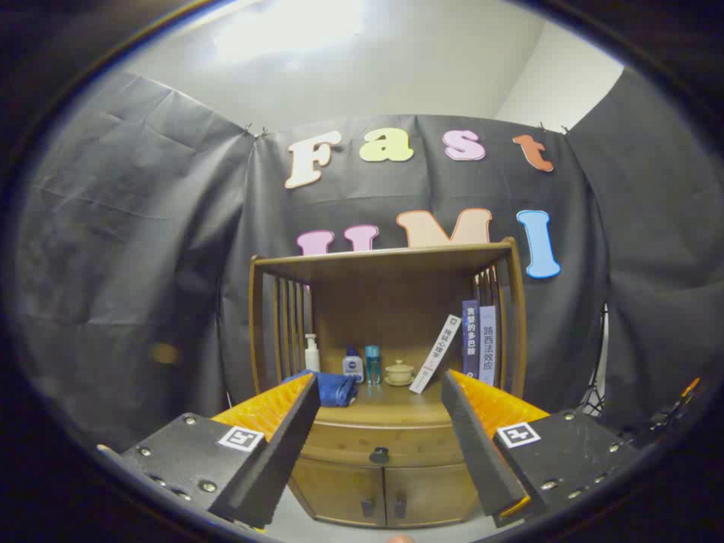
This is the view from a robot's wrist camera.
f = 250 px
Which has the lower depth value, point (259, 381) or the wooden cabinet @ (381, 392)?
point (259, 381)
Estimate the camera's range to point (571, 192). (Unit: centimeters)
78.4
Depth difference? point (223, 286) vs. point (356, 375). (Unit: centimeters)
16.8
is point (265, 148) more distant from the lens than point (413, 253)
Yes.
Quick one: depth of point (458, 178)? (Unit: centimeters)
92.0
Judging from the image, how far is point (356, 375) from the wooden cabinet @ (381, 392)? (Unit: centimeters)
11.7
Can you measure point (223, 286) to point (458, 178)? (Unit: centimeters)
106.9
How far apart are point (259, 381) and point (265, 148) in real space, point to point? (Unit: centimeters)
129.4
